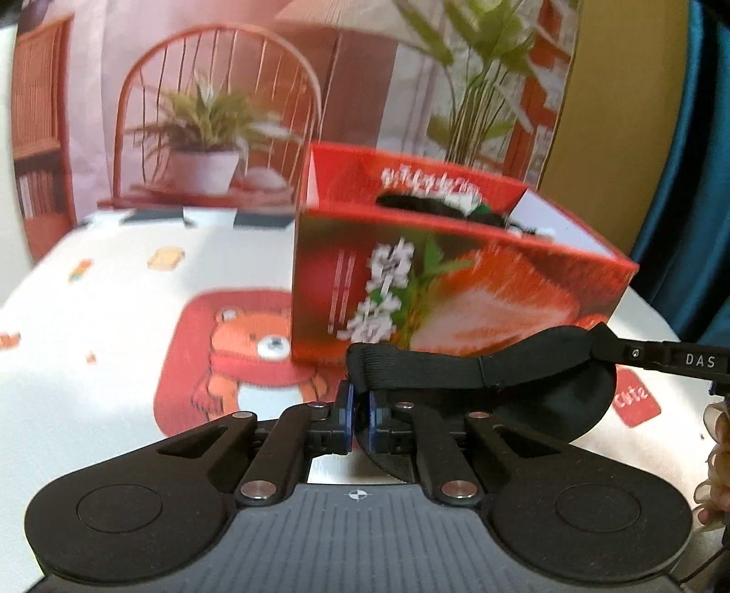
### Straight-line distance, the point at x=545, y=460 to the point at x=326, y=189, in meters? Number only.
0.387

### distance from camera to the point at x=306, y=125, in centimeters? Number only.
55.3

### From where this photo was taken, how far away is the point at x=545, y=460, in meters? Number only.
0.062

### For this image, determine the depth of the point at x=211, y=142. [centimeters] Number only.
53.7

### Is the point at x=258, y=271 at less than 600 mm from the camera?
Yes

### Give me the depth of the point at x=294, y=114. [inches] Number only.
21.1

